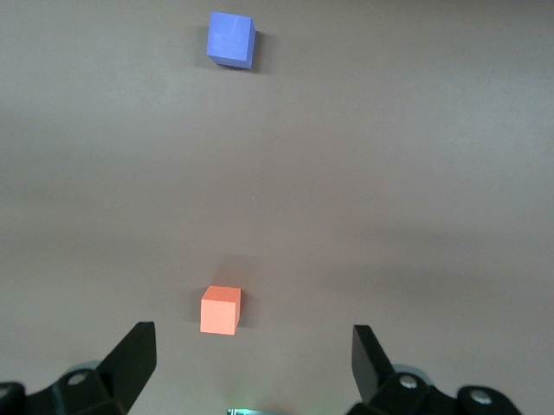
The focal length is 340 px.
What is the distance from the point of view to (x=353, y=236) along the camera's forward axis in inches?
23.67

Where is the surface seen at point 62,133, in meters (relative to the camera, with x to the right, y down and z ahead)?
(-0.378, -0.132, 0.580)

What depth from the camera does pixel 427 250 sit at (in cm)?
60.2

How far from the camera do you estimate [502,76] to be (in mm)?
536

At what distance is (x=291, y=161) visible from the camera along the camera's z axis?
577 millimetres

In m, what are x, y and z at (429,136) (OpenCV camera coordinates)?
(0.253, -0.122, 0.560)

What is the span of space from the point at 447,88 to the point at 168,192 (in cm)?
50.3

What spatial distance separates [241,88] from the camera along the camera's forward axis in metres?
0.554

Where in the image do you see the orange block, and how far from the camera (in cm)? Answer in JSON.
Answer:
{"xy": [221, 309], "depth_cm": 57.7}

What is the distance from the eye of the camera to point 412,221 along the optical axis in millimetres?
592

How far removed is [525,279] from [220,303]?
1.821ft

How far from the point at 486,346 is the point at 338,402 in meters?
0.309

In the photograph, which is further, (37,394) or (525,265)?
(525,265)

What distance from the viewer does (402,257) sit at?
606 mm

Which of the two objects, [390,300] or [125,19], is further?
[390,300]

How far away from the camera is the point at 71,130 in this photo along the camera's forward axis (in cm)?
57.8

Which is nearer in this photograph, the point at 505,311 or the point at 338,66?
the point at 338,66

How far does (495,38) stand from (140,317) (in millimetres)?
791
